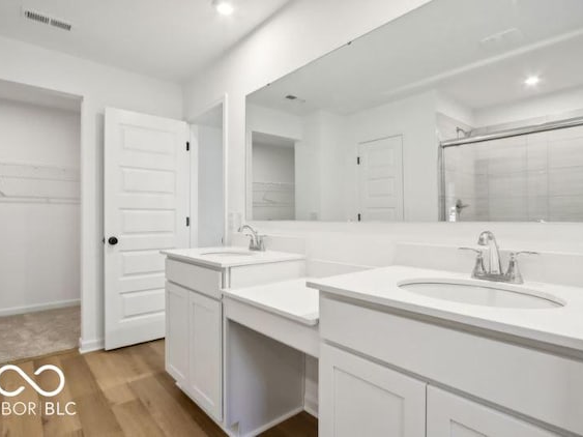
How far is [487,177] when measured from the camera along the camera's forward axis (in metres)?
1.23

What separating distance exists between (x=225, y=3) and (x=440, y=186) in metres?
1.68

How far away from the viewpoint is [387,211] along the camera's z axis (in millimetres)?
1539

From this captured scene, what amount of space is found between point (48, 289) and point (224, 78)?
3190 mm

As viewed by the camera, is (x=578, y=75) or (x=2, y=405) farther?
(x=2, y=405)

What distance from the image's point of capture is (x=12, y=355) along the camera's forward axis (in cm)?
251

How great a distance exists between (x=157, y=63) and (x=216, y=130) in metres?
0.78

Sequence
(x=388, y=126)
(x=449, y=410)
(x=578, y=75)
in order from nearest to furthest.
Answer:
(x=449, y=410) → (x=578, y=75) → (x=388, y=126)

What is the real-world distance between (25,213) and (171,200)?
1995 millimetres

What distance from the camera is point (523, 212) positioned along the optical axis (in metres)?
1.15

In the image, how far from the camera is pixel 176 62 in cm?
279

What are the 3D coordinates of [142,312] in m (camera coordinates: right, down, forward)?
(-1.27, 0.80, 2.82)

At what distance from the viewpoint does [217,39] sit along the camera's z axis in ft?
8.02

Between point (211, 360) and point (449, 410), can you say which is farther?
point (211, 360)

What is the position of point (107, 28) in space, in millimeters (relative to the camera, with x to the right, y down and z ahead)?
(-1277, -1317, 2295)

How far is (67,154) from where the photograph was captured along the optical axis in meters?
3.92

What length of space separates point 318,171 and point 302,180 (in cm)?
14

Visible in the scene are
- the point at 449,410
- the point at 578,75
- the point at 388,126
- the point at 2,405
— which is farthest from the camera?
the point at 2,405

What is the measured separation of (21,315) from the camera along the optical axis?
11.7 feet

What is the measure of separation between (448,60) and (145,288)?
106 inches

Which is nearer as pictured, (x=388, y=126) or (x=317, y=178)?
(x=388, y=126)

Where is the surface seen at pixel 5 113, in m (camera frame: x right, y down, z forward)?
(-3.05, -1.12, 3.53)

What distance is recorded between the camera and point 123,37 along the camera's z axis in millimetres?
2406
